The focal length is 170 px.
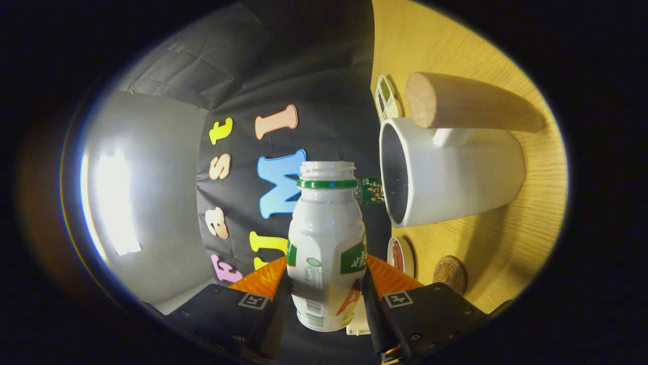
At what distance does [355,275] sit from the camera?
9.6 centimetres

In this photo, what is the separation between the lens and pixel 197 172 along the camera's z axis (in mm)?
1055

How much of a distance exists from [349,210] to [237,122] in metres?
1.243

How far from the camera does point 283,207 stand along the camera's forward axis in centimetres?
84.7

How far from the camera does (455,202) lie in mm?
73

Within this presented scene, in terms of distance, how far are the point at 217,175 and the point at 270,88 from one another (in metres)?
0.798

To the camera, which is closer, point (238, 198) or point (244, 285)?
point (244, 285)

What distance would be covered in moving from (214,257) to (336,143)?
1267 millimetres

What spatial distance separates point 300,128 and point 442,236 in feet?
2.903

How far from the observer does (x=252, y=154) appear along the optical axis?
0.927 m

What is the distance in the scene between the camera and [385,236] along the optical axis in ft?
2.300

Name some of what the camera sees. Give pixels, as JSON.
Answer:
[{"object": "yellow table", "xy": [506, 243]}]

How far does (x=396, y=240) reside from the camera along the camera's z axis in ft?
1.295

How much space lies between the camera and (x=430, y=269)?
21.4 centimetres

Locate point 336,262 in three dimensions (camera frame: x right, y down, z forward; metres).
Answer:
(0.005, 0.050, 0.089)

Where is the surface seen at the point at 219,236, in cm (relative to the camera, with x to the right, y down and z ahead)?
(-76.5, 38.7, 94.0)

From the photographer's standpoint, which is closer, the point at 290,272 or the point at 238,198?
the point at 290,272

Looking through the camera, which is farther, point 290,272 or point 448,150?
point 290,272
